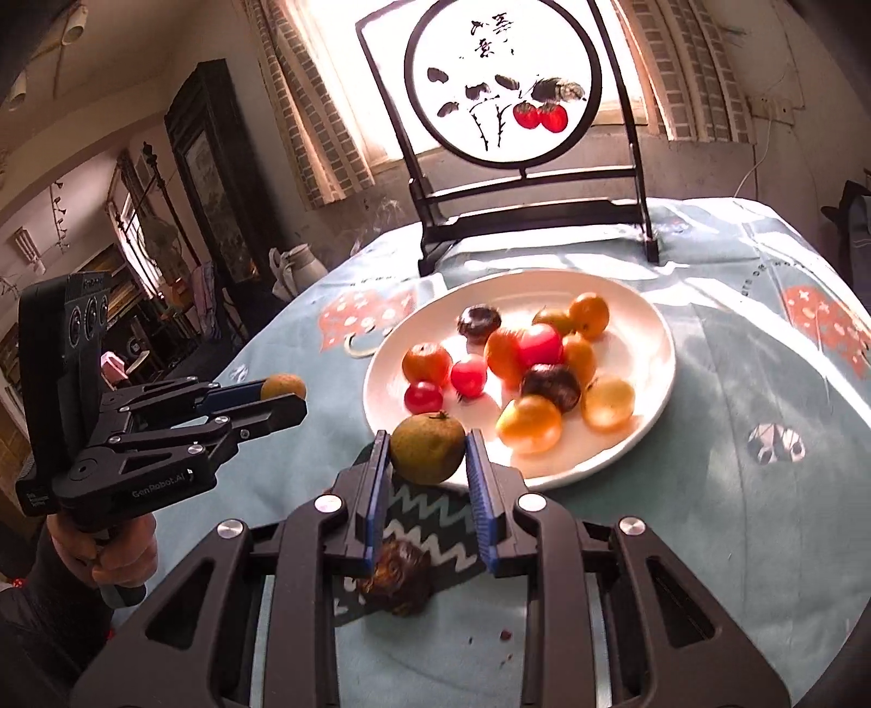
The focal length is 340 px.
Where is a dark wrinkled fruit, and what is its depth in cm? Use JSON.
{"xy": [400, 584], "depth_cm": 14.9}
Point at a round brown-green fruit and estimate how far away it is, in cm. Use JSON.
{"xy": [428, 446], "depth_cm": 10.7}
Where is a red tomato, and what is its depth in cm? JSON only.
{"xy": [539, 342], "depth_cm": 21.8}
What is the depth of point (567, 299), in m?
0.317
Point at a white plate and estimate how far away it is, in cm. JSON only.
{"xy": [636, 347], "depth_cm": 24.0}
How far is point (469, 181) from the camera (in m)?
1.053
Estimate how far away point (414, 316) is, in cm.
35.0
